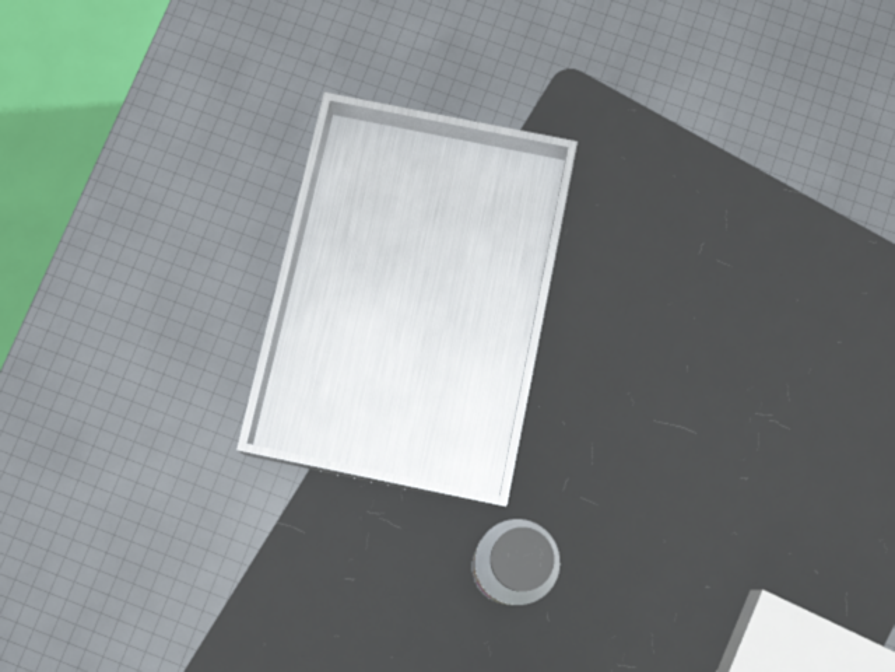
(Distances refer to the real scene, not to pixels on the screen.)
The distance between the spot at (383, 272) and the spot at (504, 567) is 22.7 cm.
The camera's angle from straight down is 12°.
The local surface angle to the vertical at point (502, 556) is 90°.
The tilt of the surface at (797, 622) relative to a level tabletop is 0°.
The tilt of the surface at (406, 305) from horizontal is 0°.
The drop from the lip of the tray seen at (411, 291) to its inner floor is 2.2 cm.
